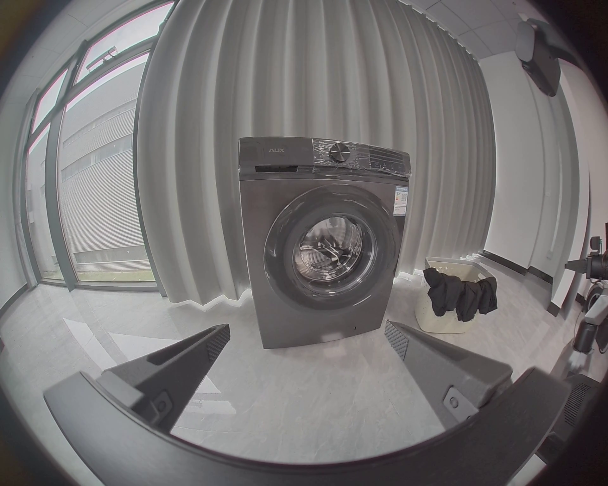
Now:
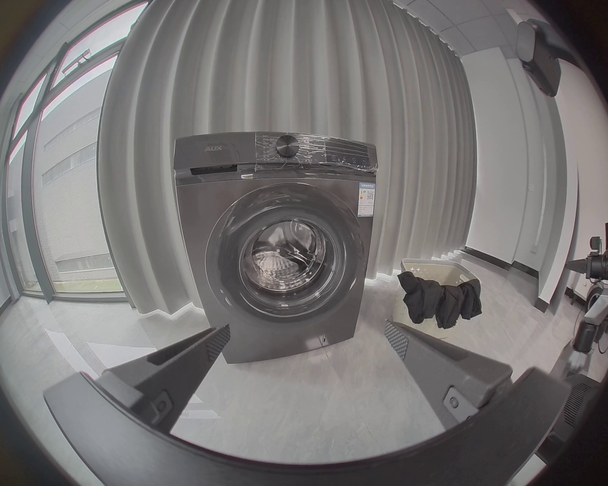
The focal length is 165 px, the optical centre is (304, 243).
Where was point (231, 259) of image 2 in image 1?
[287, 248]
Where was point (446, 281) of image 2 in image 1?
[466, 278]
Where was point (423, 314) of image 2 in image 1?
[445, 306]
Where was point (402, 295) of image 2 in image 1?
[425, 289]
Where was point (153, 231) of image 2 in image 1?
[194, 223]
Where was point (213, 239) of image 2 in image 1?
[274, 230]
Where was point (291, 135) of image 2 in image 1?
[343, 143]
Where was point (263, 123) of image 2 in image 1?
[300, 126]
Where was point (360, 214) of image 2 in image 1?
[395, 213]
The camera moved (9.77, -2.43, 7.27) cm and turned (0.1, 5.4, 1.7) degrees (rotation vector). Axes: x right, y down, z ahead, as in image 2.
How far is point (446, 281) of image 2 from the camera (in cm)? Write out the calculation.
Same point in image 1: (466, 278)
Lens distortion: too large to triangulate
Estimated depth ≈ 74.9 cm
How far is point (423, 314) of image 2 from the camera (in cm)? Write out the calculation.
Same point in image 1: (445, 306)
Lens distortion: too large to triangulate
Estimated depth ≈ 54.0 cm
